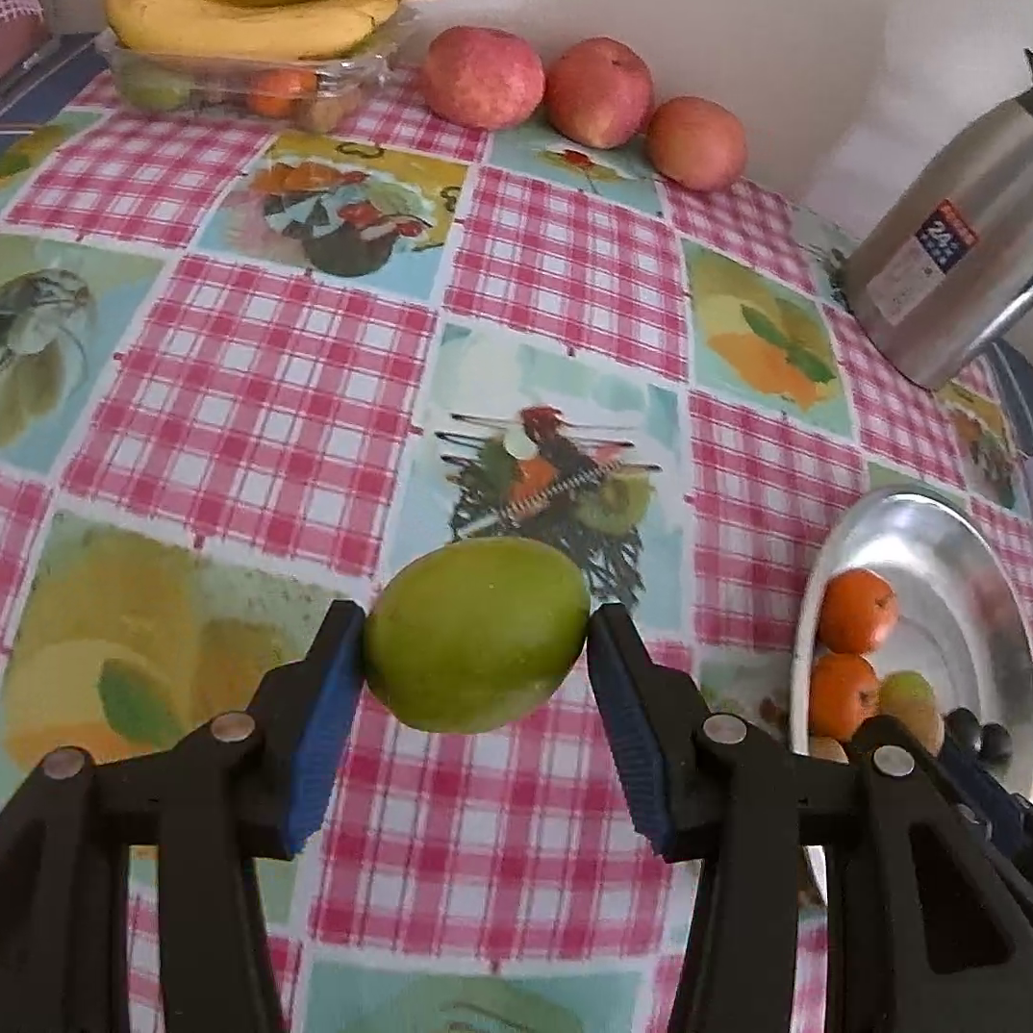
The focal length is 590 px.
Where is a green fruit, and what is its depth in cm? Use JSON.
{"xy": [472, 635], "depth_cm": 10.5}
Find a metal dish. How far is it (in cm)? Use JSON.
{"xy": [959, 631], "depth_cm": 24.8}
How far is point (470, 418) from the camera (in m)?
0.238
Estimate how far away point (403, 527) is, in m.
0.210
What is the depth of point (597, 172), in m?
0.350
